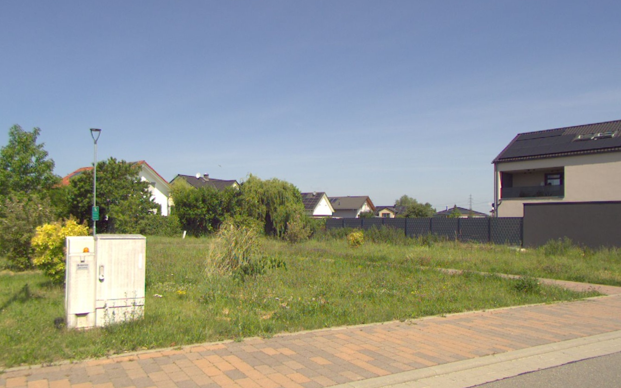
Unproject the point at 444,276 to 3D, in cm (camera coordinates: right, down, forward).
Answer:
(319, 191, 1131)

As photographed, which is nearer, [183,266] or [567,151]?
[183,266]

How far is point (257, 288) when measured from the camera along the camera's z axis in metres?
8.00

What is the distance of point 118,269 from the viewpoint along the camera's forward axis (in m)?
5.36

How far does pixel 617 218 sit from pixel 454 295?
93.8ft

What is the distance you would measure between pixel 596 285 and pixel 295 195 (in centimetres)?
4062

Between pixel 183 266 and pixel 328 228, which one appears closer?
pixel 183 266

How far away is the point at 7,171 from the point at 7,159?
2.23 ft

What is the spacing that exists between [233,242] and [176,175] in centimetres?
4583

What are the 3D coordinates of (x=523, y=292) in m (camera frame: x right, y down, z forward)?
(4.01, 1.81, 9.07)

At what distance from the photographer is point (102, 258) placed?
5.27 meters

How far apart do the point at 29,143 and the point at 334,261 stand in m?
10.9

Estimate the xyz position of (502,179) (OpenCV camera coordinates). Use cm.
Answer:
(1605, -110, 4059)

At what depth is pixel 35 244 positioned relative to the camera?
7457 mm

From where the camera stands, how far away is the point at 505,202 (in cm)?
3884

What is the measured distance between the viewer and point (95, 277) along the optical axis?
17.2 feet

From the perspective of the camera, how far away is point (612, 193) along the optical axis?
33.8 metres

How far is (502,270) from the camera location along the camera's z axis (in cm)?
1145

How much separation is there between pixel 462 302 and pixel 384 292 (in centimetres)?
135

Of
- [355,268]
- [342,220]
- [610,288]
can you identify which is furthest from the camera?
[342,220]

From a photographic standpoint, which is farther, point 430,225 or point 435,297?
point 430,225

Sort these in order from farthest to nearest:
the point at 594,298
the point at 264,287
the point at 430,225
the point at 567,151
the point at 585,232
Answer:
the point at 430,225, the point at 567,151, the point at 585,232, the point at 594,298, the point at 264,287

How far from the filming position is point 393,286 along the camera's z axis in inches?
333
